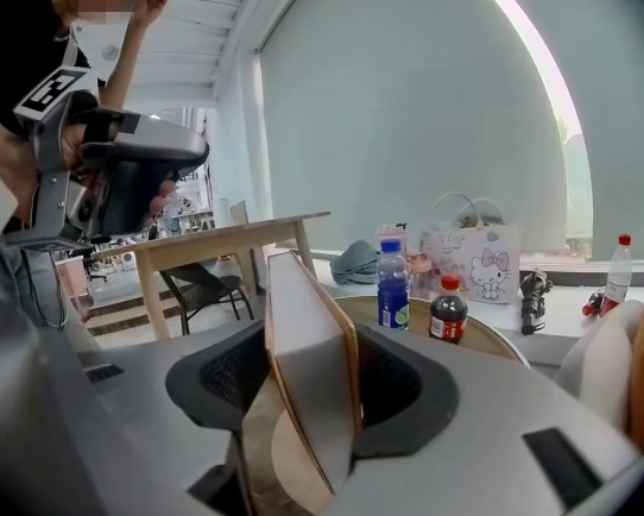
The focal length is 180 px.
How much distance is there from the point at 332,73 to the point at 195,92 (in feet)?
7.730

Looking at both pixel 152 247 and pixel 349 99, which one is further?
pixel 349 99

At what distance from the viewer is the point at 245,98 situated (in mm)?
1140

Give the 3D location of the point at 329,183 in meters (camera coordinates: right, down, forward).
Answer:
(0.049, -0.433, 0.992)

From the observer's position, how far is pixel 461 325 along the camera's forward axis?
241mm

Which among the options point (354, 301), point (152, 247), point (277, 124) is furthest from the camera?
point (277, 124)

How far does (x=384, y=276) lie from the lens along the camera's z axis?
354 millimetres

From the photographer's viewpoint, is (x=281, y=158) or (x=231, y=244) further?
(x=281, y=158)

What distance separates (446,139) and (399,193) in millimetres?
285

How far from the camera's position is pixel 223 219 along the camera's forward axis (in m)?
1.216

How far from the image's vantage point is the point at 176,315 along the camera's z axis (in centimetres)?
144.4

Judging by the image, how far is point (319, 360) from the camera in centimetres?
7.8

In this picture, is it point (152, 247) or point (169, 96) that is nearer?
point (152, 247)

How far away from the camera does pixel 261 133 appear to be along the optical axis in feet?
4.253

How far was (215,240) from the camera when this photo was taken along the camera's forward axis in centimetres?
46.0

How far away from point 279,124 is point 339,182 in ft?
2.637

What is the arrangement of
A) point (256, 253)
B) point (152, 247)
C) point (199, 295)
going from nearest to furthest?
point (152, 247) < point (199, 295) < point (256, 253)

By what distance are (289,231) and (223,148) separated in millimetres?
2060

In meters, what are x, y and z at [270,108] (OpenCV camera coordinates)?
(-0.435, -1.280, 1.199)

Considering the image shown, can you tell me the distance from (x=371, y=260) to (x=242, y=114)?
1.586 metres

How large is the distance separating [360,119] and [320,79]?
1.443 ft

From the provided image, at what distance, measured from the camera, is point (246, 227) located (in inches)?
19.28

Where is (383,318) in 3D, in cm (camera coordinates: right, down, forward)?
(13.2, 13.1, 37.7)
